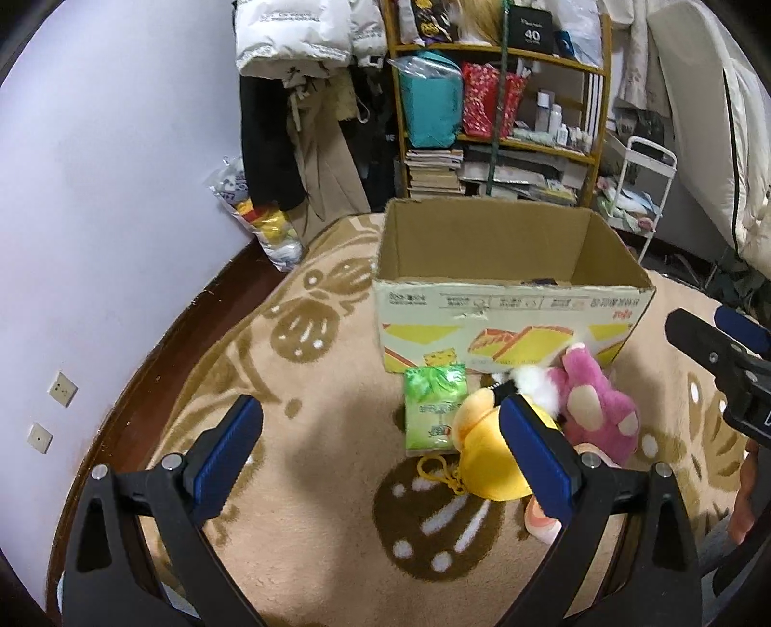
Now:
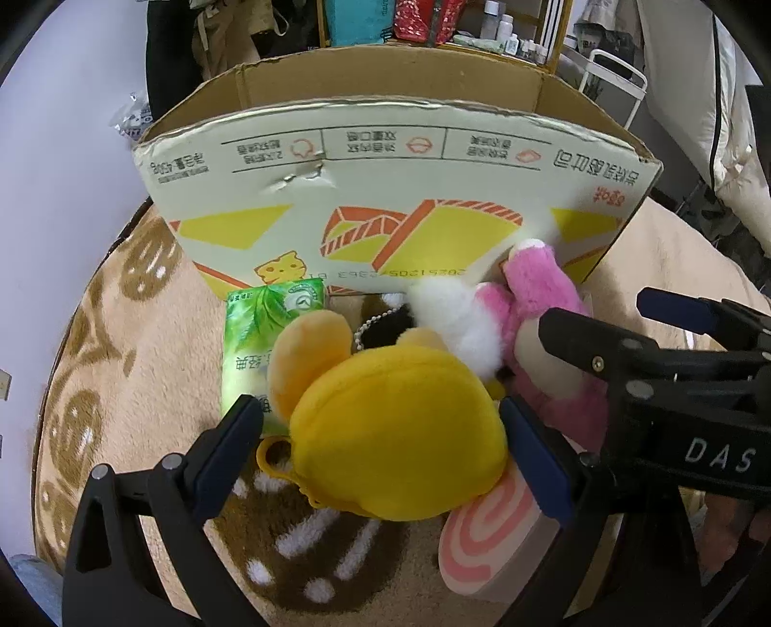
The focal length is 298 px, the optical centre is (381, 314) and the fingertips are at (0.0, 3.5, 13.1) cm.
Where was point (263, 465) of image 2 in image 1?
[422, 473]
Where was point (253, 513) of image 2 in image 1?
[407, 506]
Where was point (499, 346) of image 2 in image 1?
[559, 402]
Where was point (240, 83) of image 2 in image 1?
[393, 213]
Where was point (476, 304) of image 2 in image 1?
[547, 379]
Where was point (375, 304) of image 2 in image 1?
[488, 379]
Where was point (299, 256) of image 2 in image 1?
[454, 351]
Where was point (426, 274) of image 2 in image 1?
[520, 363]
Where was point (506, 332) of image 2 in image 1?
[562, 394]
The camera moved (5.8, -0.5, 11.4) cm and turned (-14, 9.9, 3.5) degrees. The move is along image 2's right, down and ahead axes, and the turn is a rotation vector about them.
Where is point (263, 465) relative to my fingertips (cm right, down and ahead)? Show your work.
Same point in image 1: (422, 473)
Lens distortion: too large to triangulate
Estimated depth: about 12.6 cm
Right of the camera: about -5.8 cm
Down from the camera: about 7.5 cm
Offset = (right, down, depth) - fingertips = (-5.8, 7.5, 12.6) - (0.0, 3.5, 13.1) = (-5.8, 4.0, -0.5) cm
Between the fingers? no
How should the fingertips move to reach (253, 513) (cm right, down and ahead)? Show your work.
Same point in image 1: (407, 506)
Lens distortion: too large to triangulate
Estimated depth: about 11.9 cm
Right of the camera: about -6.6 cm
Down from the camera: about 10.4 cm
Offset = (right, down, depth) - fingertips = (-6.6, 10.4, 11.9) - (0.0, 3.5, 13.1) = (-6.6, 6.9, -1.2) cm
Between the fingers? no
